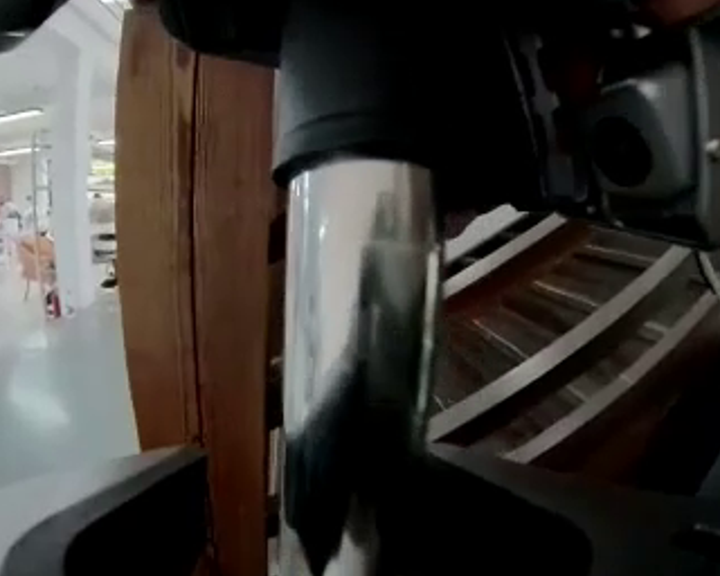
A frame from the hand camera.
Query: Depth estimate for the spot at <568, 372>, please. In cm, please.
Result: 46.1 centimetres
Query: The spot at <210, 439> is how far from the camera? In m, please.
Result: 0.346 metres
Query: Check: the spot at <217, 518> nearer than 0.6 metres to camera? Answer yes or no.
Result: yes
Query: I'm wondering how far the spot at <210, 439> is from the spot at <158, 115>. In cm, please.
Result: 34.9 centimetres
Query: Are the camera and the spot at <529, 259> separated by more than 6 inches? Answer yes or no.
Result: yes
